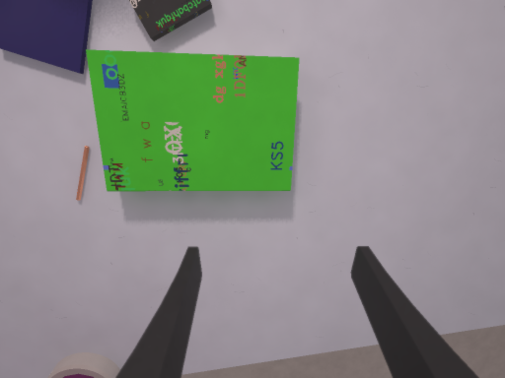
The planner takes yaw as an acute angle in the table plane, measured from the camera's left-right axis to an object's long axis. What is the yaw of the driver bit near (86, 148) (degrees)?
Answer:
72°
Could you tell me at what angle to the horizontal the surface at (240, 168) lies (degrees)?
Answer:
0°
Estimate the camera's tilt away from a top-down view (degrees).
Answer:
17°
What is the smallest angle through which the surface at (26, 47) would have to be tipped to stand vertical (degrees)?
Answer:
90°
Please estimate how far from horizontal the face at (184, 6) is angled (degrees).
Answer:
0°
